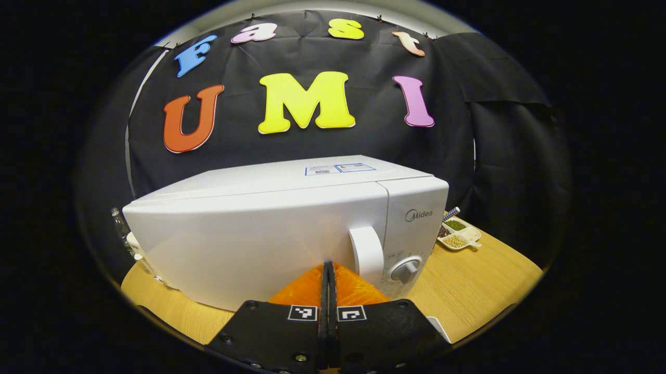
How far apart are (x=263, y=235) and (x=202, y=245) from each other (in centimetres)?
7.0

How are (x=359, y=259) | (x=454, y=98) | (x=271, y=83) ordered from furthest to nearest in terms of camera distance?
1. (x=454, y=98)
2. (x=271, y=83)
3. (x=359, y=259)

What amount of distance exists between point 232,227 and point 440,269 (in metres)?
0.377

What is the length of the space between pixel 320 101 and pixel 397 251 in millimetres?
594

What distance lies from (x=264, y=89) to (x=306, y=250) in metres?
0.632

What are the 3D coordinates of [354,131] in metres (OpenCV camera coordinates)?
(0.088, -0.241, 0.579)

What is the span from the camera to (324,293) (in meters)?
0.085

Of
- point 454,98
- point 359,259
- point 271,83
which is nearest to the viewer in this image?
point 359,259

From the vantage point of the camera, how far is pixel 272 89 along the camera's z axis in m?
0.485

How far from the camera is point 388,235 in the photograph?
133mm

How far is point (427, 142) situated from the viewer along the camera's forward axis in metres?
0.601

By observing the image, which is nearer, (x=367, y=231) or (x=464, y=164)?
(x=367, y=231)

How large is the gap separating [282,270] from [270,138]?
51.5 centimetres

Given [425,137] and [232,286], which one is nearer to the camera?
[232,286]

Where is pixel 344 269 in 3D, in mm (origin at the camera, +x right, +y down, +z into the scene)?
(11, 74, 119)

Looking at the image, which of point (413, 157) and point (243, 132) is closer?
point (243, 132)

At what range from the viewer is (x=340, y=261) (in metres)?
0.135

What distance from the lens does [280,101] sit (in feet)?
1.656

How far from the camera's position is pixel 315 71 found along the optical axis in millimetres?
500

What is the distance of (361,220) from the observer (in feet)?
0.408

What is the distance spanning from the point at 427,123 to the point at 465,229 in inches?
20.26

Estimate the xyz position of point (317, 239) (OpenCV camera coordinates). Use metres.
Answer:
(-0.010, 0.046, 0.124)

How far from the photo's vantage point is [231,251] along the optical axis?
116 millimetres
